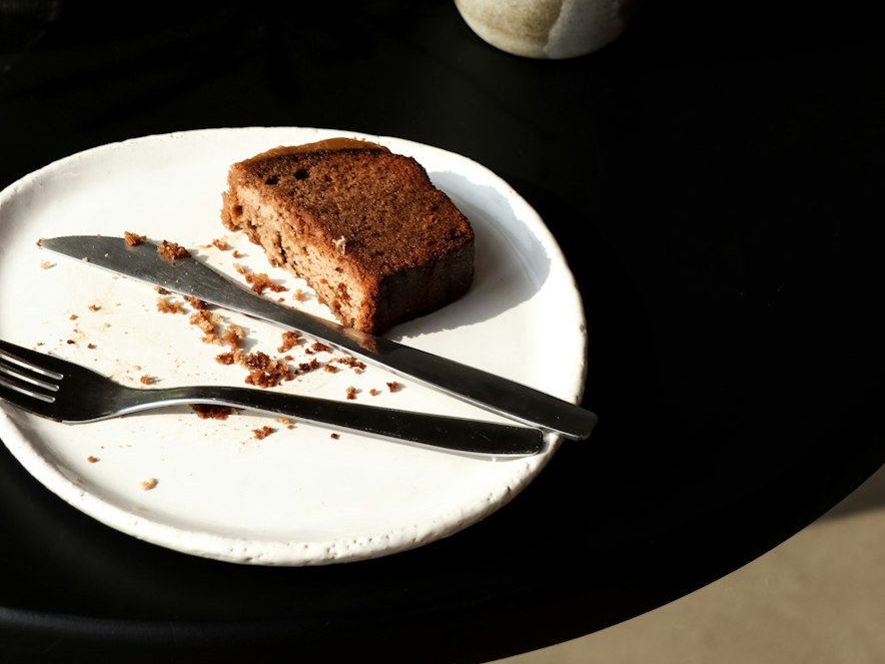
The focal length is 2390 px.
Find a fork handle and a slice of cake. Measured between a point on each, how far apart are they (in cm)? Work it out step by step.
Fork handle: pixel (350, 417), depth ≈ 74.7 cm
Slice of cake: pixel (354, 229), depth ≈ 79.0 cm
Difference in the image plane ≈ 5.6 cm
Depth difference = 79.0 - 74.7 = 4.3 cm
Total distance = √(difference in the image plane² + depth difference²) = √(5.6² + 4.3²) = 7.1 cm
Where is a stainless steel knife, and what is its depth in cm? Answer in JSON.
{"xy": [327, 333], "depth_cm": 77.8}
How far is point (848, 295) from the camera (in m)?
0.829
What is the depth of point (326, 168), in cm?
81.7
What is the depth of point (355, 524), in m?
0.724
